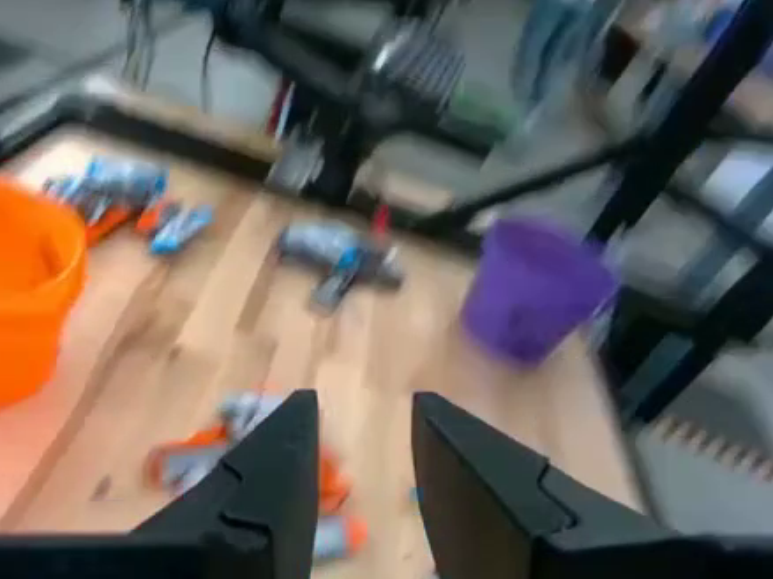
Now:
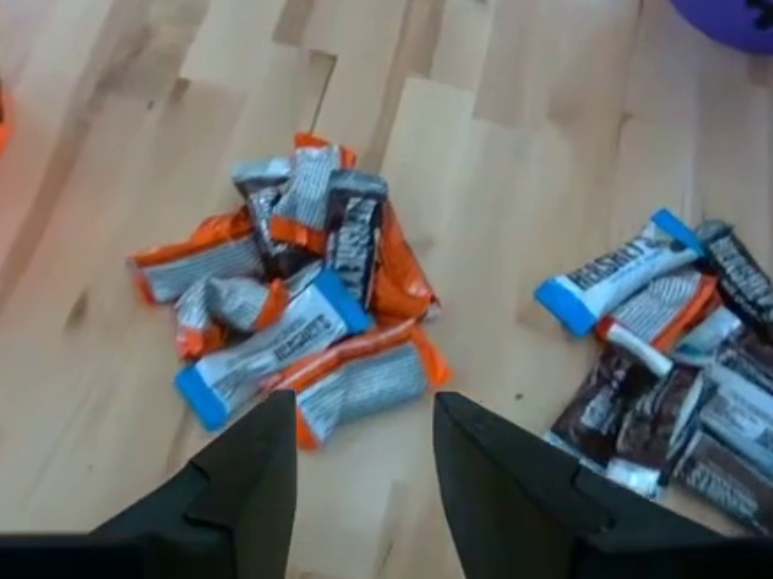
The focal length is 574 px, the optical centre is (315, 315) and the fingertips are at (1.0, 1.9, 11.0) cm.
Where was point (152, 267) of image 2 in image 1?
[165, 454]
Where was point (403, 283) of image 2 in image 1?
[330, 479]
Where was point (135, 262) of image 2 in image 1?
[156, 450]
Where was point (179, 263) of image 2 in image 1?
[182, 454]
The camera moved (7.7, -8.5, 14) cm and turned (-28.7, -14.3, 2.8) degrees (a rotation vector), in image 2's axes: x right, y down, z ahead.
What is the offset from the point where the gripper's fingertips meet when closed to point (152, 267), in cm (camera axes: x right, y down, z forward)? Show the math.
Match in image 1: (165, 454)
Lens distortion: small
Without the rotation = (165, 454) rotated by (28.7, 14.3, -2.8) degrees = (314, 163)
Shift in x = 314 − 152 = 162 px
Pixels from centre = 314 − 315 = -1 px
Depth = (focal length × move right − pixels from centre × move ahead) / shift = (574 × 7.7 − (-1) × 14) / 162 = (4419.8 − (-14)) / 162 = 4433.8 / 162 = 27.4 cm
Right of the camera = (x − centre x) × depth / focal length = (152 − 315) × 27.4 / 574 = -7.8 cm
Down from the camera = (y − centre y) × depth / focal length = (267 − 315) × 27.4 / 574 = -2.3 cm
Offset = (right, down, depth) − fingertips = (-7.8, -2.3, 27.4) − (1.0, 1.9, 11.0) = (-8.8, -4.2, 16.4) cm
Between the fingers? no
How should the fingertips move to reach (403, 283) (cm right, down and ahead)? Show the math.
Match in image 1: (330, 479)
Lens distortion: small
Without the rotation = (330, 479) rotated by (28.7, 14.3, -2.8) degrees = (480, 180)
Shift in y = 180 − 283 = -103 px
Pixels from centre = 180 − 315 = -135 px
Depth = (focal length × move down − pixels from centre × move ahead) / shift = (574 × (-8.5) − (-135) × 14) / (-103) = (-4879 − (-1890)) / (-103) = -2989 / (-103) = 29.0 cm
Right of the camera = (x − centre x) × depth / focal length = (403 − 315) × 29.0 / 574 = 4.4 cm
Down from the camera = (y − centre y) × depth / focal length = (283 − 315) × 29.0 / 574 = -1.6 cm
Offset = (right, down, depth) − fingertips = (4.4, -1.6, 29.0) − (1.0, 1.9, 11.0) = (3.4, -3.5, 18.0) cm
Between the fingers? no
